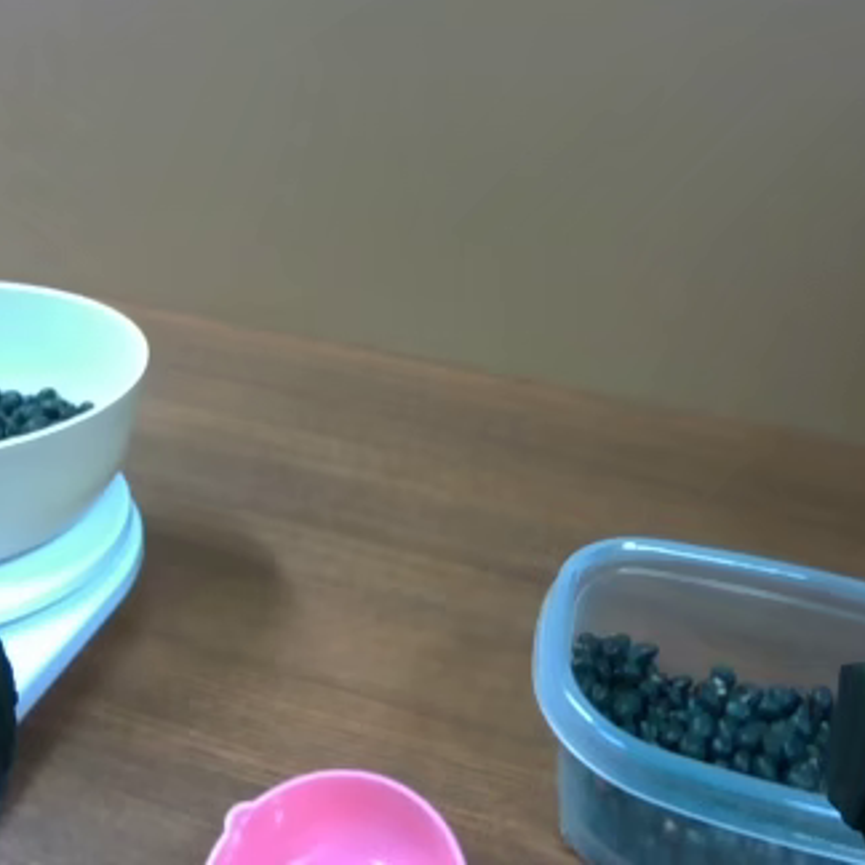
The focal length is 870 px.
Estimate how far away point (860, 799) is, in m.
0.092
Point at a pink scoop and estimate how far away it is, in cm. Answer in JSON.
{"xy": [335, 815], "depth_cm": 25.3}
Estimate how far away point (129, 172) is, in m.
0.635
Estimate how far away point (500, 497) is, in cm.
48.8
